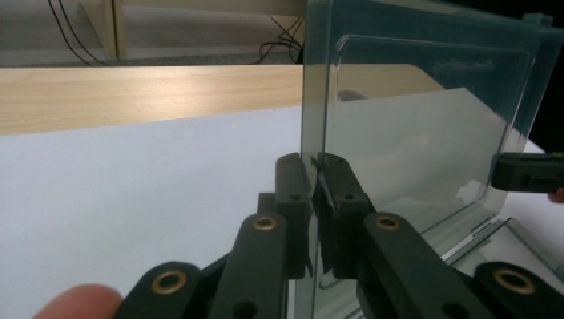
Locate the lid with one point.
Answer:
[411,133]

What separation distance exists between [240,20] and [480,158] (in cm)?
201.8

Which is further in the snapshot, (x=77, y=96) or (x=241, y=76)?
(x=241, y=76)

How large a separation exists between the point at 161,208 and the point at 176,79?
16.8 centimetres

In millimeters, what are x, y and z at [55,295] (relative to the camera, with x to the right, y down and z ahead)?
(-104, 62, 131)

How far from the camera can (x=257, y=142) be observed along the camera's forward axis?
240mm

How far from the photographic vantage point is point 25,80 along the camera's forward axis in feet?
0.760

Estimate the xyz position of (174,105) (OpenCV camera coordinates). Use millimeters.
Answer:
(-100, -51, 269)

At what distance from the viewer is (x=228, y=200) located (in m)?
0.195

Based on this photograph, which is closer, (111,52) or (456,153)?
(456,153)

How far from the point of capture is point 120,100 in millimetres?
252

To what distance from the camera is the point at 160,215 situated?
0.564 feet

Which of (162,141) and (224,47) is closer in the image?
(162,141)

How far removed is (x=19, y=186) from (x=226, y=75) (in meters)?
0.220

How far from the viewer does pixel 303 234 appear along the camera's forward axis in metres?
0.078

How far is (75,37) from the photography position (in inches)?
46.64

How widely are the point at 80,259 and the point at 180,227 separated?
0.164 ft

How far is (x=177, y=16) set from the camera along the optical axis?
1708 mm
